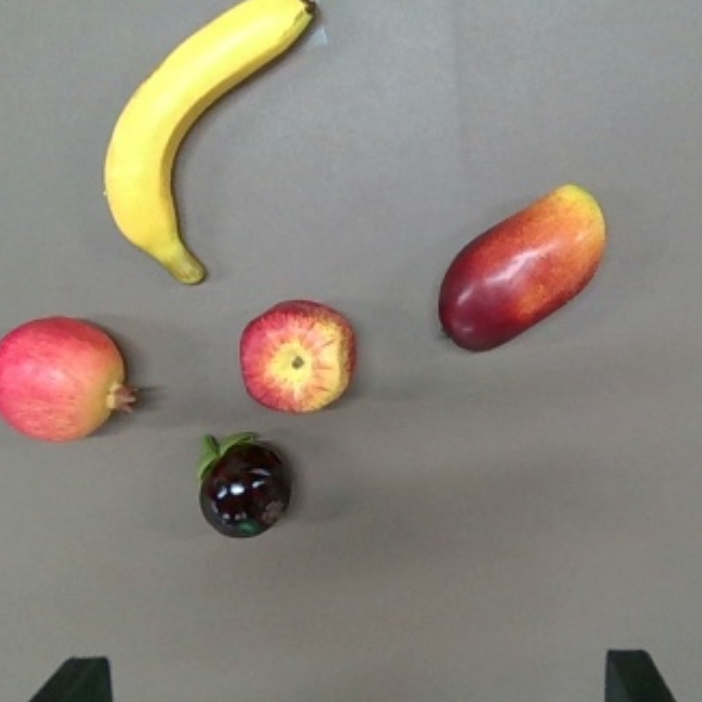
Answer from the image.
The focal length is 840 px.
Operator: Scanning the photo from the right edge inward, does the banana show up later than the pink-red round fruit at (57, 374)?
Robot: No
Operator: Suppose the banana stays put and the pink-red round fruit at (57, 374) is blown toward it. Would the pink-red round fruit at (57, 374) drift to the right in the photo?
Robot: Yes
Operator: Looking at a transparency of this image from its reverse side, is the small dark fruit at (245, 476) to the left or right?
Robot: Right
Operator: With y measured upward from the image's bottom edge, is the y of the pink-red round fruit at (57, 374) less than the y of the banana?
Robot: Yes
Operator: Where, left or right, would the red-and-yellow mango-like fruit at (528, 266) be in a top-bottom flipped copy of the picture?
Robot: Right
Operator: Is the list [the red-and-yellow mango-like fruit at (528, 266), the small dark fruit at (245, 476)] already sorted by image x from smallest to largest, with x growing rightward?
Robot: No
